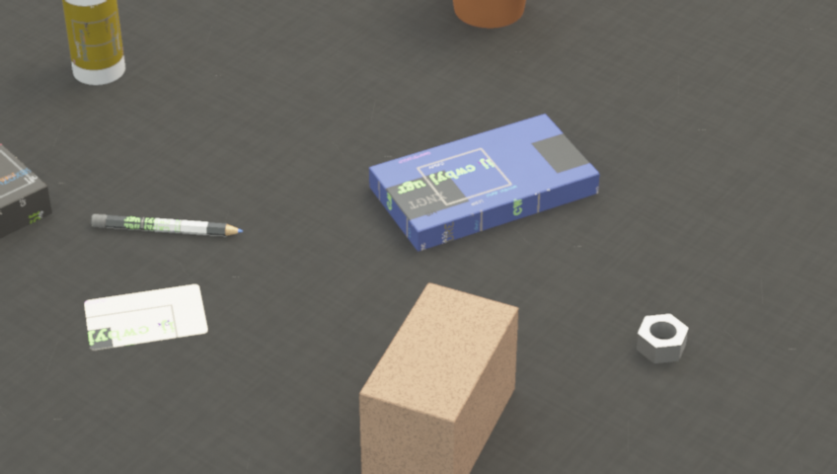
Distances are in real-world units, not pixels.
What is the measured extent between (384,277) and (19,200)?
0.958 feet

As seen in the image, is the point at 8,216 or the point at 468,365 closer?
the point at 468,365

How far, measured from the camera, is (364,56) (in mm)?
1628

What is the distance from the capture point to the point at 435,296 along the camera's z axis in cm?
127.1

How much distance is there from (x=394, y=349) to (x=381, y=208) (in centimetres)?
25.6

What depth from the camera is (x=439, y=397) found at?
1.198 metres

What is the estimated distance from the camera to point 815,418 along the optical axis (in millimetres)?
1293

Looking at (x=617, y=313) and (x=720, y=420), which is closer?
(x=720, y=420)

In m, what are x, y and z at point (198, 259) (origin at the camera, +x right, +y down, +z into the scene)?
(-0.170, 0.017, 1.422)

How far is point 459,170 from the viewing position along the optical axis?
1.471 metres

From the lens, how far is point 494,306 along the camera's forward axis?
1.264 m

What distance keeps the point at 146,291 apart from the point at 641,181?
1.340 feet

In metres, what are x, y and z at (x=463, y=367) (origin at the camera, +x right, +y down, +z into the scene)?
(0.030, 0.086, 1.219)

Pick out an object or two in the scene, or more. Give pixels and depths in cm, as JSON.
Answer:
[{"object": "nut", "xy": [660, 347], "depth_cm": 132.4}, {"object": "pencil", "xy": [163, 225], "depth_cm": 144.1}]

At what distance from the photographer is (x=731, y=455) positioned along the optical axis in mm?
1266

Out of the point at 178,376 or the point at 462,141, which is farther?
the point at 462,141

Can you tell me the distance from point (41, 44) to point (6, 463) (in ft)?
1.655

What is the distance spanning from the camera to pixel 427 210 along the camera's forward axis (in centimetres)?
143.3
